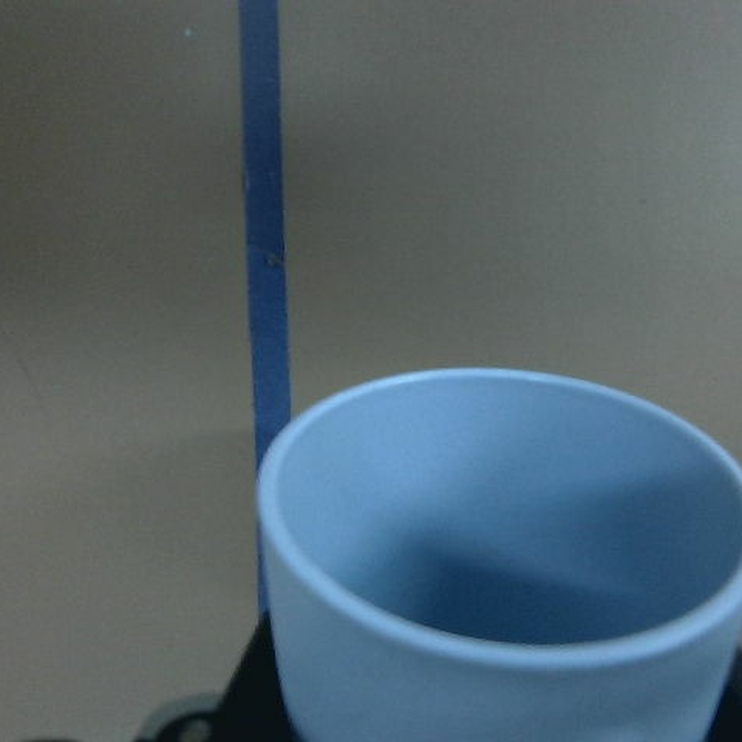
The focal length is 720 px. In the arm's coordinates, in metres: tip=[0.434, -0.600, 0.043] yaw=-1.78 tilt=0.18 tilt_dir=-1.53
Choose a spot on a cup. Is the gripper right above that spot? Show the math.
Cup: at (509, 541)
Where the gripper would land: (480, 631)
Offset right in the picture ≈ 0.004 m
Offset up in the picture ≈ 0.023 m
Picture right, in the arm's axes = (cos(yaw), sin(yaw)) = (cos(-1.78), sin(-1.78)) = (-0.208, -0.978)
Picture up, in the arm's axes = (-sin(yaw), cos(yaw)) = (0.978, -0.208)
Move = offset right · picture right + offset up · picture up = 0.004 · (-0.208, -0.978) + 0.023 · (0.978, -0.208) = (0.022, -0.009) m
Goal = tip + move = (0.434, -0.600) + (0.022, -0.009) = (0.456, -0.609) m
Distance to move = √(0.022² + (-0.009)²) = 0.024 m
Lined up (within 0.02 m)? 0.024 ≥ 0.02, so no
